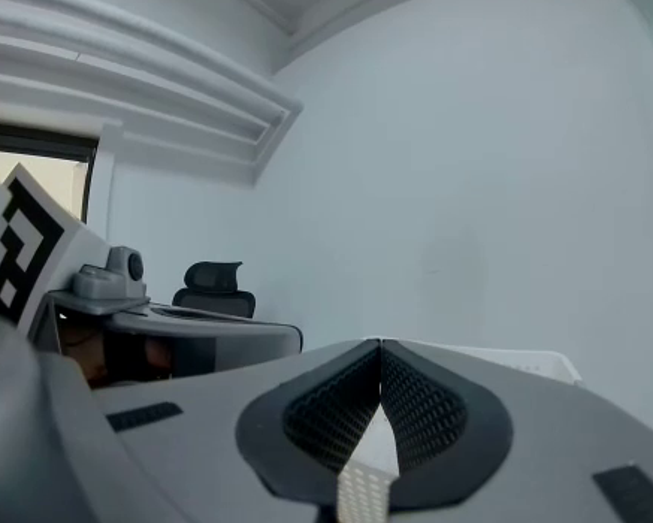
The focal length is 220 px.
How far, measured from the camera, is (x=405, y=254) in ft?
2.945

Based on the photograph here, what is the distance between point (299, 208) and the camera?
1287 mm

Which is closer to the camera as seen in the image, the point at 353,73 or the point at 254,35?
the point at 353,73

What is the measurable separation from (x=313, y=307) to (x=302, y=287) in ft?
0.411

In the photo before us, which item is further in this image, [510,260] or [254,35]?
[254,35]

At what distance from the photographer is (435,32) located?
0.654 m

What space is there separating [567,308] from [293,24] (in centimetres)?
274.3

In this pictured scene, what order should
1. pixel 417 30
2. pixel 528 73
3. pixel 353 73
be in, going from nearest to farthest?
pixel 528 73 → pixel 417 30 → pixel 353 73

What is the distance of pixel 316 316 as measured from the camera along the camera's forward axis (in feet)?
4.187

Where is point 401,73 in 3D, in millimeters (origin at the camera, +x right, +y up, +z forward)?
(310, 885, 803)

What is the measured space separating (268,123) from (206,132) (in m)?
0.411

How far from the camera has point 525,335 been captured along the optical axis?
613mm

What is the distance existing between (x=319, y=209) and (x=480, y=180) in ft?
2.631

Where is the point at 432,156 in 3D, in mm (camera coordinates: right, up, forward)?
(415, 423, 771)

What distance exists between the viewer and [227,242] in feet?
4.989

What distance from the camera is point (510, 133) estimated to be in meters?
0.559

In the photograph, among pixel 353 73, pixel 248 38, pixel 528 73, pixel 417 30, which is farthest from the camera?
pixel 248 38

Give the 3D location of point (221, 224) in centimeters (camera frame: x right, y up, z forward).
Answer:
(-69.4, 22.3, 148.0)

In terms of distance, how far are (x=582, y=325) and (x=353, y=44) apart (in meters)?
1.779

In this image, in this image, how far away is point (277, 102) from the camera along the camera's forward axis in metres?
1.171

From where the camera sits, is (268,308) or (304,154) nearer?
(304,154)

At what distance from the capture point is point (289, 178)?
1.333m

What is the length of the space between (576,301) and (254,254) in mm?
1754
